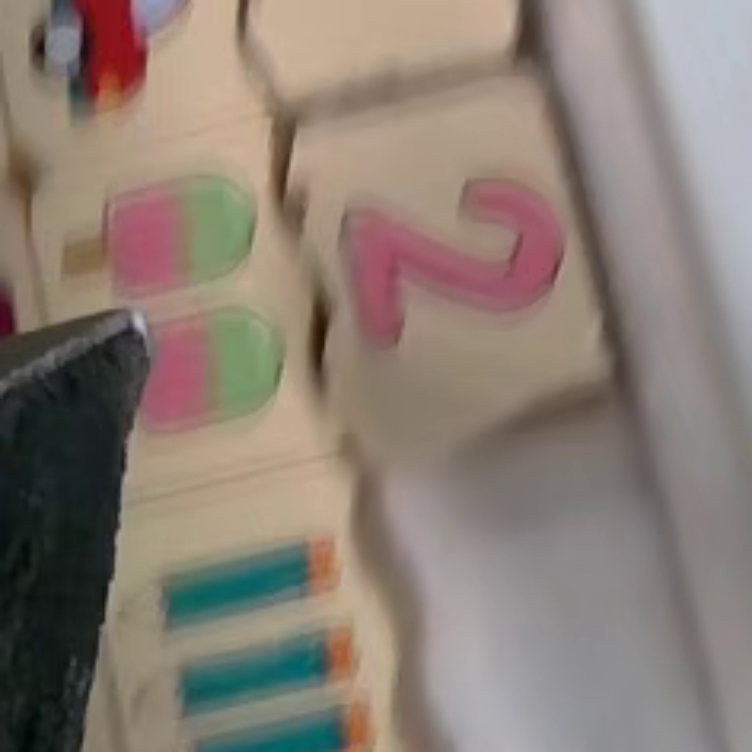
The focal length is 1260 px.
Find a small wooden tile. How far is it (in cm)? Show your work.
Position in the image: (441, 231)
Opposite edges: (403, 103), (485, 431)
Size in pixels = √((485 - 403)² + (431 - 103)²) = 338 px
Actual size ≈ 3.5 cm
Distance from the camera = focal length × actual size / size in pixels = 1260 × 3.5 / 338 = 13.0 cm
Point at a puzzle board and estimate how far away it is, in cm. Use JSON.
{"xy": [208, 65], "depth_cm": 13.3}
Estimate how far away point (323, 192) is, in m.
0.13
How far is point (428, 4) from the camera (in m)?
0.13
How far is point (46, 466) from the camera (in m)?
0.08
